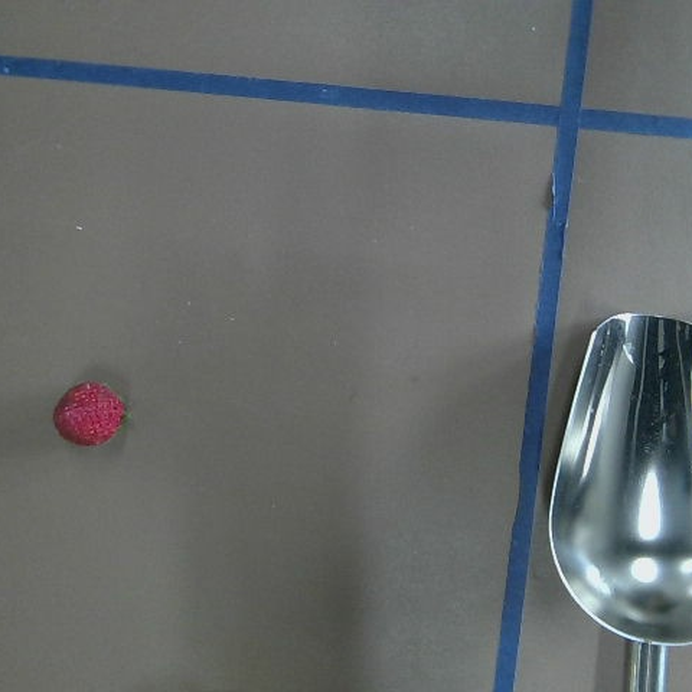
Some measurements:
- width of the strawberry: 3.1 centimetres.
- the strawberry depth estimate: 31.7 centimetres.
